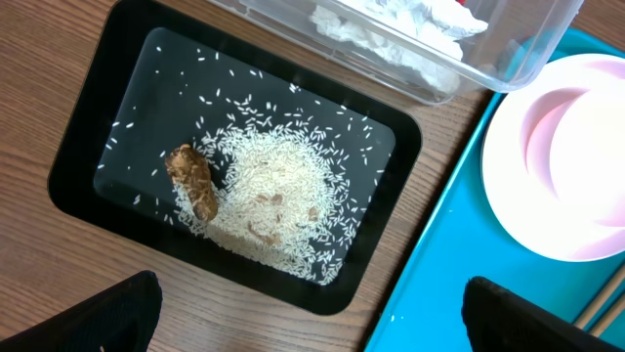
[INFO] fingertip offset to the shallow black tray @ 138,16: 6 inches to the left, 3 inches up, 9 inches forward
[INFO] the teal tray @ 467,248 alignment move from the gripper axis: 6 inches to the right, 5 inches down
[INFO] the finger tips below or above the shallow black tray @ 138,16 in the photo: below
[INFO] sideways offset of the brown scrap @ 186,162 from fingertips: 4 inches to the left
